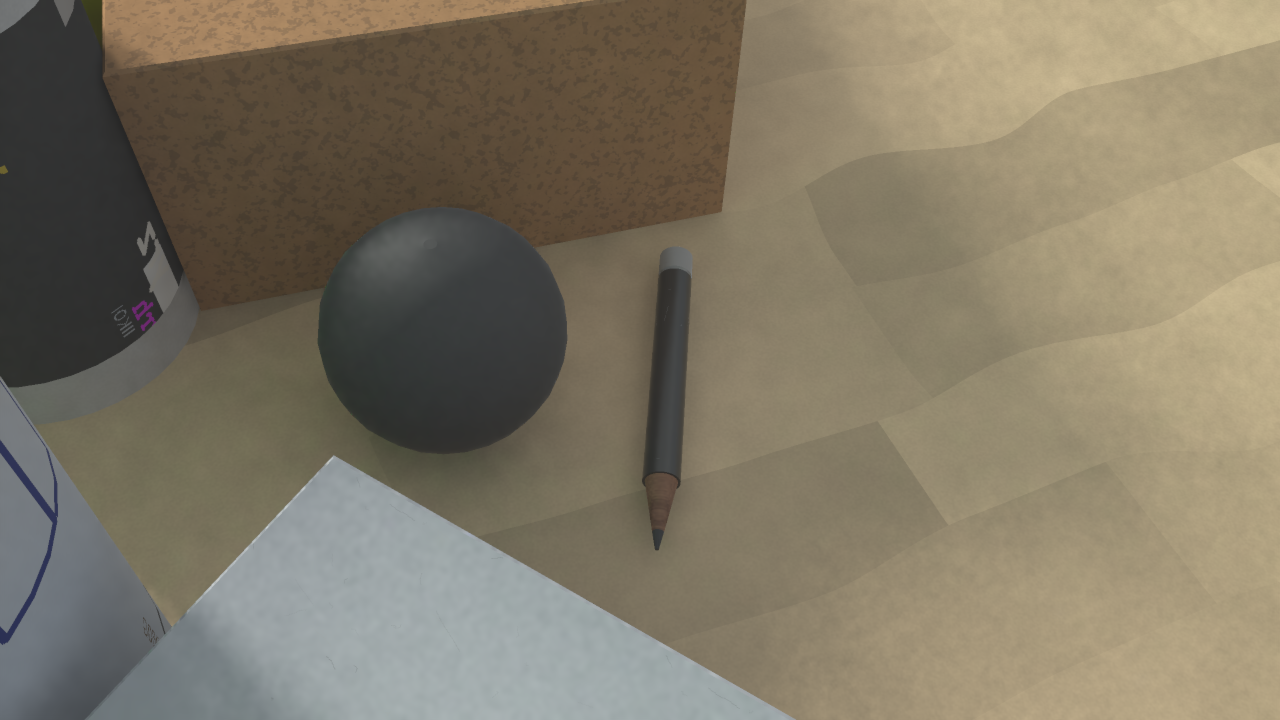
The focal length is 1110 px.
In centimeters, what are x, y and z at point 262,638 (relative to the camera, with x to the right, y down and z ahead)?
(-4.9, 3.6, 14.5)

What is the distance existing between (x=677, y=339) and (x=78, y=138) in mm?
143

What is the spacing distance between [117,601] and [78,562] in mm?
15

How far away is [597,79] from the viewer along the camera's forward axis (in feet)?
0.901

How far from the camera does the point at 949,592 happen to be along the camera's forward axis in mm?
250

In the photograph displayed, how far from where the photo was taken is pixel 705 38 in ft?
0.901

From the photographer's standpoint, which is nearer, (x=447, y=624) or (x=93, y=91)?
(x=447, y=624)

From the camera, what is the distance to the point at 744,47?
37.6cm

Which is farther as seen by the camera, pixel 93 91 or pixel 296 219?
pixel 296 219

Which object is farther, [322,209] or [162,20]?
[322,209]

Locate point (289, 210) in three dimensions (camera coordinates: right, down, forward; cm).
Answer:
(-8.8, -3.7, 27.8)

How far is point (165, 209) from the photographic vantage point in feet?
0.875

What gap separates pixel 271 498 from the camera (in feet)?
0.855

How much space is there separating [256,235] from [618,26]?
0.105m

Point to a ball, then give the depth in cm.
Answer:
(442, 330), 22.9 cm

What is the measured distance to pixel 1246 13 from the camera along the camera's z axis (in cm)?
39.8

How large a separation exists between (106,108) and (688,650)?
17.2 cm

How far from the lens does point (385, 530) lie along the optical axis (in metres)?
0.155
